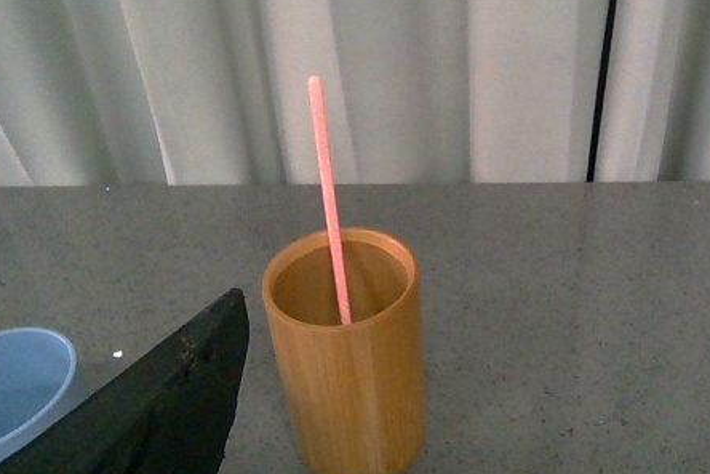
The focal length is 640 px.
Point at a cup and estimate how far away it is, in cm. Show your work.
Pixel: (352, 377)
Edges: (277, 362), (421, 354)
Size in the image = sqrt((421 - 277)**2 + (362 - 354)**2) = 144 px
Real size ~ 7.5 cm
Depth = focal length * real size / size in the image = 640 * 7.5 / 144 = 33.3 cm
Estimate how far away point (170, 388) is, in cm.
7.7
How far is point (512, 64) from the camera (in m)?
0.59
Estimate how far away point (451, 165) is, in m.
0.68
